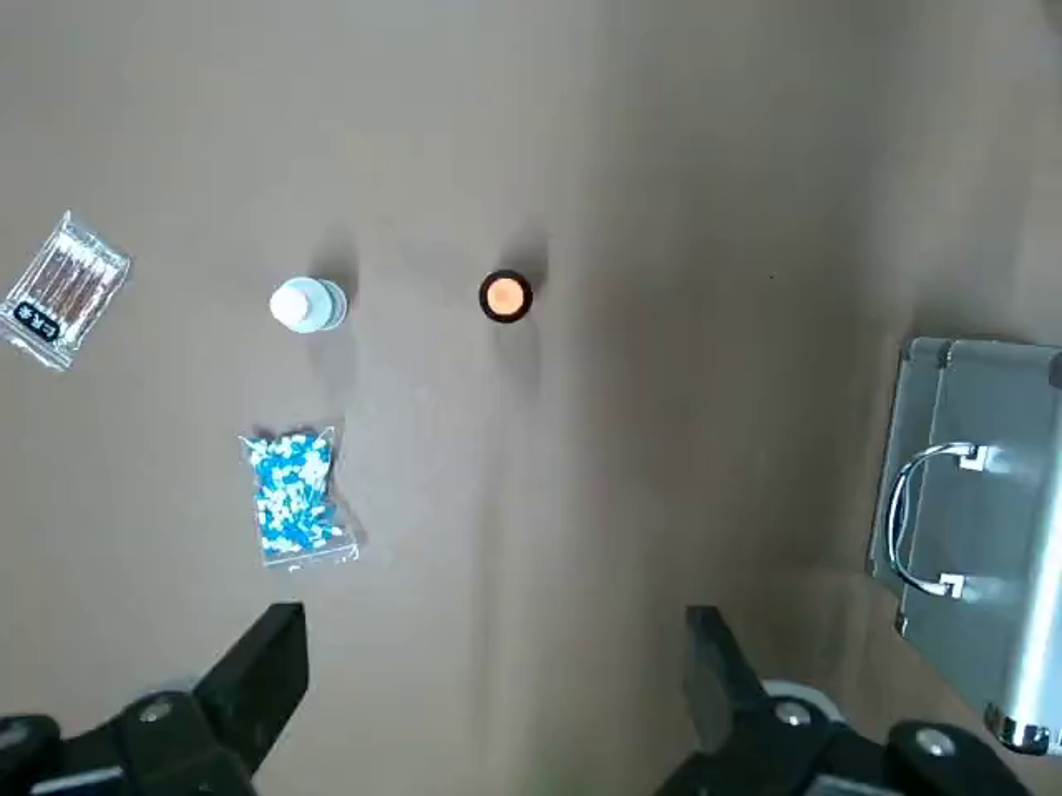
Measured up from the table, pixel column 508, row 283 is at 0.10 meters.
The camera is 0.61 meters above the table.
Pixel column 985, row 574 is 0.22 meters above the table.
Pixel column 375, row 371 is 0.00 meters above the table.
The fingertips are 0.46 meters off the table.
